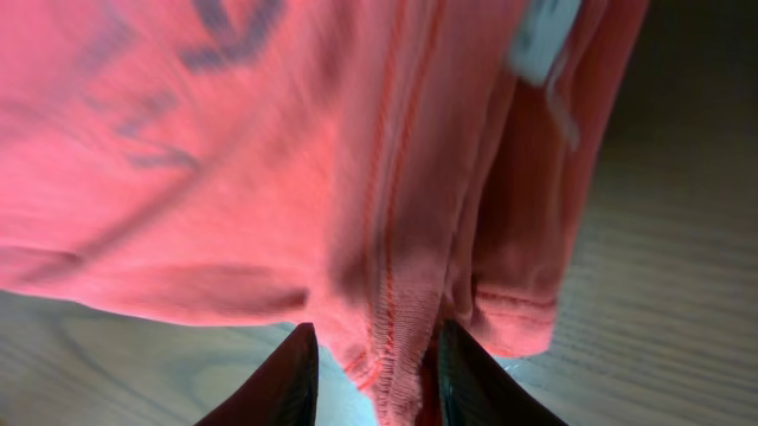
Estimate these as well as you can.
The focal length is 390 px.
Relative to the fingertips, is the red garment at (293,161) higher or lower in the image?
Higher
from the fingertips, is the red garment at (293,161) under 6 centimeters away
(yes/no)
No
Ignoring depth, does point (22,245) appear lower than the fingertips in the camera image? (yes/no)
No
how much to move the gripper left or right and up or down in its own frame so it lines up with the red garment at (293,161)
3.1 centimeters left / 2.9 centimeters up
